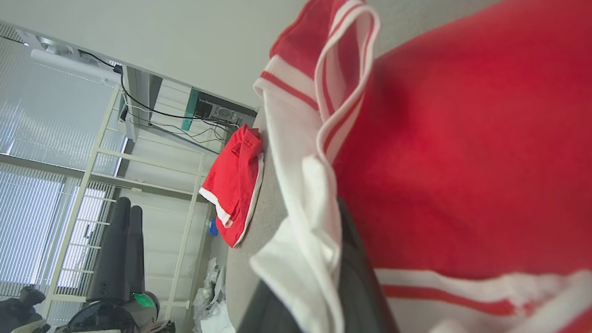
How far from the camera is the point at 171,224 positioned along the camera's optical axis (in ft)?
7.208

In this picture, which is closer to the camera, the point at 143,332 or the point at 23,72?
the point at 143,332

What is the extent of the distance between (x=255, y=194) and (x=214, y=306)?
141.9cm

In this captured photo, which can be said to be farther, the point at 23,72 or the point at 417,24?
the point at 23,72

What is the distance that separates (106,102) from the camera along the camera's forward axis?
2013mm

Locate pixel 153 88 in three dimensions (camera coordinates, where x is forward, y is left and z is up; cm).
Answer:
(129.6, 63.0, 34.5)

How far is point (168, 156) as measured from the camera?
2234 millimetres

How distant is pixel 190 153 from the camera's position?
2.311 m

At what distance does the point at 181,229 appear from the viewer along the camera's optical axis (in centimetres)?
222.1

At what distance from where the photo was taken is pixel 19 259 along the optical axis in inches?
70.20

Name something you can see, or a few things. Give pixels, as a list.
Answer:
- white cloth (303, 228)

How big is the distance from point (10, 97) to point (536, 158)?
2.555 meters

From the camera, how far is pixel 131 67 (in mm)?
1048

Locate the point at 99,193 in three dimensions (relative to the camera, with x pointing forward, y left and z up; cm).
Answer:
(198.0, 130.7, -17.8)

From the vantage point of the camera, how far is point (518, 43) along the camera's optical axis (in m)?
0.099

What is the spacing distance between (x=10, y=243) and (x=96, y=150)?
719mm

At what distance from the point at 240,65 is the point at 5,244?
192.2 cm

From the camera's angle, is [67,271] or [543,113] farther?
[67,271]
